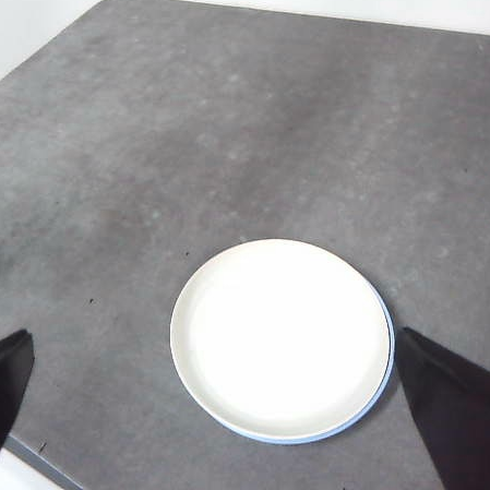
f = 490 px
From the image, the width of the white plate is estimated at 21.4 cm.
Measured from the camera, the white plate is 48.6 cm away.
